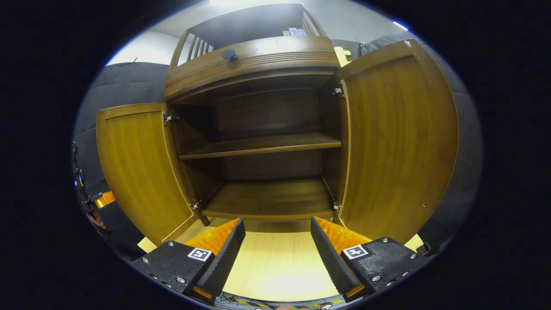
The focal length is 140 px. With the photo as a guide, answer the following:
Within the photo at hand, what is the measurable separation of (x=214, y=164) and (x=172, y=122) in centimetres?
33.0

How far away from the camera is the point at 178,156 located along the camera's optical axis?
14.53 inches

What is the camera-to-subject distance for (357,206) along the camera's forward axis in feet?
0.891

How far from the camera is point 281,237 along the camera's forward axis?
1.447 ft

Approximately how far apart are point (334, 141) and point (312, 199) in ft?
0.950

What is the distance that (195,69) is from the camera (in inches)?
11.12

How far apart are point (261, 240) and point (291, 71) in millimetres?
623

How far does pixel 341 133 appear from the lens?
330 millimetres

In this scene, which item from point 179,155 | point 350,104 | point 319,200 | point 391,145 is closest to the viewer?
point 391,145

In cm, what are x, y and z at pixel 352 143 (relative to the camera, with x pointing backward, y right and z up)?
(-28.6, 18.0, 3.1)

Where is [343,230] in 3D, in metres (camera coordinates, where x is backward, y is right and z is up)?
(-0.096, 0.061, -0.076)

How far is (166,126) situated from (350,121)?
0.508 metres

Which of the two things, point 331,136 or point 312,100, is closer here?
point 331,136

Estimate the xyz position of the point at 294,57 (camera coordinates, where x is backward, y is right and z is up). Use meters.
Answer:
(-0.254, 0.046, 0.270)

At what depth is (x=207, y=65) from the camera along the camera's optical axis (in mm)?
280

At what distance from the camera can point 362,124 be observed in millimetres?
231

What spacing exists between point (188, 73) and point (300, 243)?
0.743 metres

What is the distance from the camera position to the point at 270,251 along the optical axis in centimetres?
36.8

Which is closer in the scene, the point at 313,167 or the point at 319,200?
the point at 319,200

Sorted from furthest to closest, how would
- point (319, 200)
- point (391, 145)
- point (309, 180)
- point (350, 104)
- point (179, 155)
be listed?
point (309, 180)
point (319, 200)
point (179, 155)
point (350, 104)
point (391, 145)

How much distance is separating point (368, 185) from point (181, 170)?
53.0 centimetres

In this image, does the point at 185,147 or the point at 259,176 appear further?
the point at 259,176

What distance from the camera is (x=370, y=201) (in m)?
0.216
